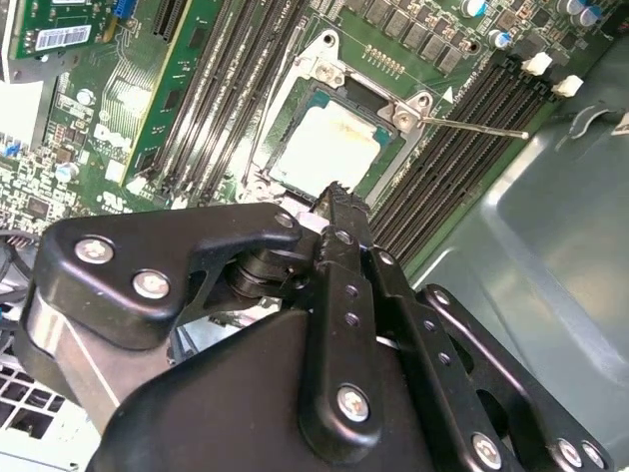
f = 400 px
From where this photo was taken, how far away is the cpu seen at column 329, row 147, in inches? 8.0 in or so.
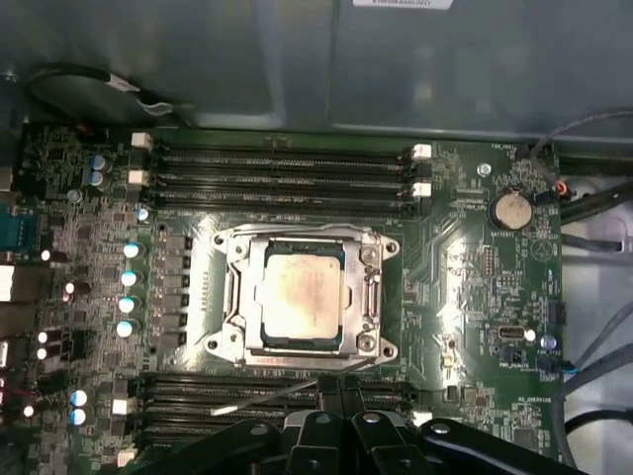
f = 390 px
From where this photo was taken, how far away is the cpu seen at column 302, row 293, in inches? 8.1 in or so.
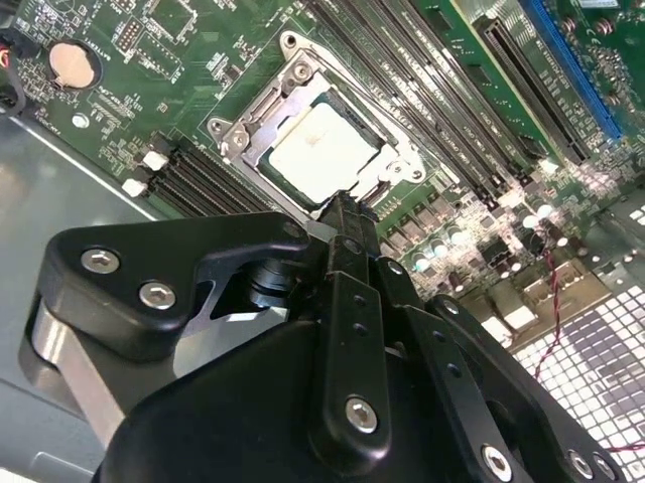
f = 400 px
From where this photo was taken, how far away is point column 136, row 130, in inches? 8.1 in or so.
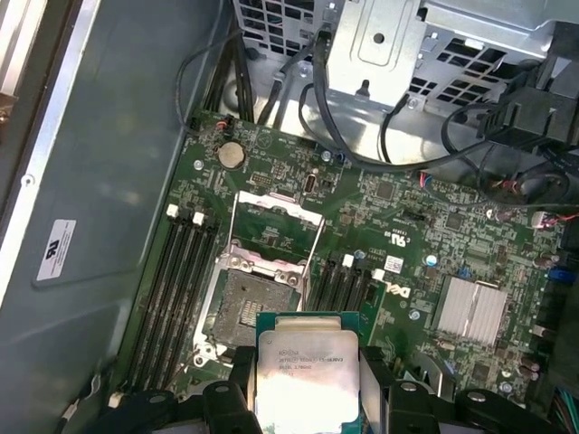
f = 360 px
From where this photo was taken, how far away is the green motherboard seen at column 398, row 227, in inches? 11.0 in or so.
